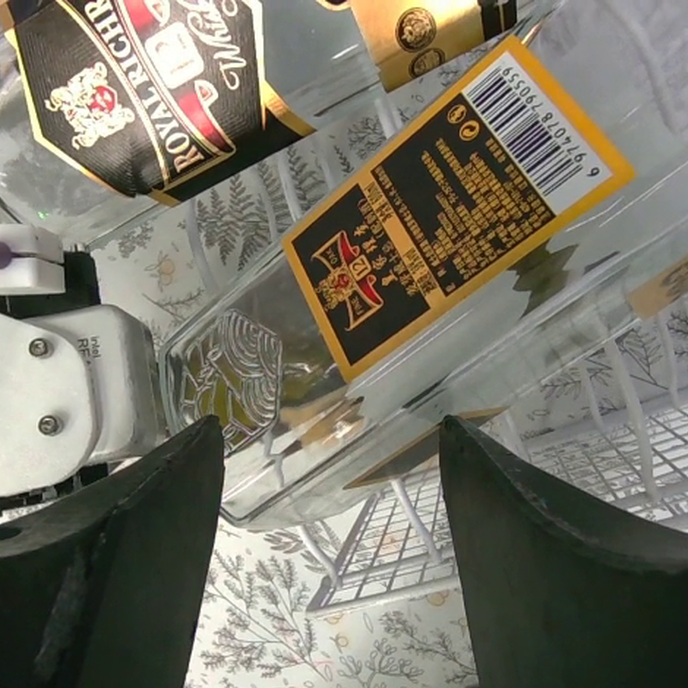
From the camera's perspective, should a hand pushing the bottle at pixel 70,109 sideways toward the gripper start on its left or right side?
left

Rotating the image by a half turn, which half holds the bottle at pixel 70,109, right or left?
right

